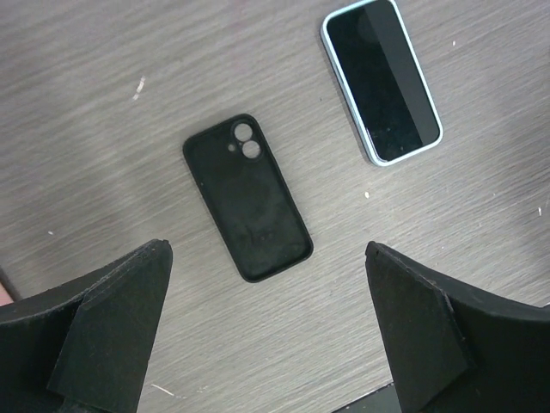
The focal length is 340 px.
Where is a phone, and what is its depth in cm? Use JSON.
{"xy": [365, 38], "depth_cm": 31.3}
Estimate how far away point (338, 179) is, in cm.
33.0
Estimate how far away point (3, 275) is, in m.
0.314
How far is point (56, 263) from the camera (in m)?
0.317
